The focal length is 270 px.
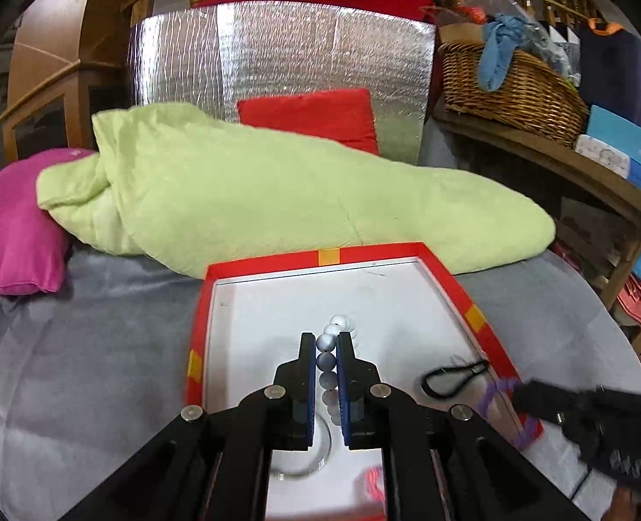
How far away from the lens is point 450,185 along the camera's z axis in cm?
38.2

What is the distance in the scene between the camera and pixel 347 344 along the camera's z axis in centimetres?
10.9

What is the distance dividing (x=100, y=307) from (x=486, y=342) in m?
0.46

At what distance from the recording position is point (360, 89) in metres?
0.72

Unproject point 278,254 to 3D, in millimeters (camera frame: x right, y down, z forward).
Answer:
(-47, -7, 296)

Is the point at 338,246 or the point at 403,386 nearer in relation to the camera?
the point at 403,386

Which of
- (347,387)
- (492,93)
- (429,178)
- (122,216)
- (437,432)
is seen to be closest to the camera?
(437,432)

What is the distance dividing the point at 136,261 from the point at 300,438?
34.8 centimetres

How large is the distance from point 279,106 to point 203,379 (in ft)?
2.43

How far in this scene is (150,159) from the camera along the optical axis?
24.7 centimetres

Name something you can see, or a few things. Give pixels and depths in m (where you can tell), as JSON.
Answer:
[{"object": "white bead bracelet", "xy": [327, 343]}, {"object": "purple bead bracelet", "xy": [491, 393]}, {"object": "magenta pillow", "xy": [11, 230]}, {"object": "light-green quilt", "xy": [279, 200], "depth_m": 0.275}, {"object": "wicker basket", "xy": [512, 92], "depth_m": 0.424}, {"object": "red box", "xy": [261, 266], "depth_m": 0.296}]

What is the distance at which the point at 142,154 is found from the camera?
250 millimetres

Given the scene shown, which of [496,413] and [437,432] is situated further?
[496,413]

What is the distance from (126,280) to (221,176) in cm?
21.1

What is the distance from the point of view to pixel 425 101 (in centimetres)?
74.4

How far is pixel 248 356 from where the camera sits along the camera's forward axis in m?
0.22

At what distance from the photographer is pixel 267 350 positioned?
22.8 centimetres

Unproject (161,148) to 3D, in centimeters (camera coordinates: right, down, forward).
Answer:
(-19.0, -13.8, 25.9)
